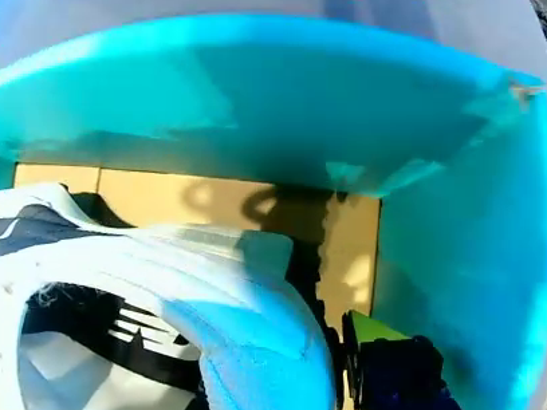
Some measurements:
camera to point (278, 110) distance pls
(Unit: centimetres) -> About 7.8 centimetres.
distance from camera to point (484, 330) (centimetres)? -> About 5.7 centimetres.
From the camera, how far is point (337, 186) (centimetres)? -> About 16.4 centimetres.
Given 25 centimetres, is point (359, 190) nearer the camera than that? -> Yes.
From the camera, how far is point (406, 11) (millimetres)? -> About 197 millimetres.
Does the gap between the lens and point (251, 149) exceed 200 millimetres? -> No.
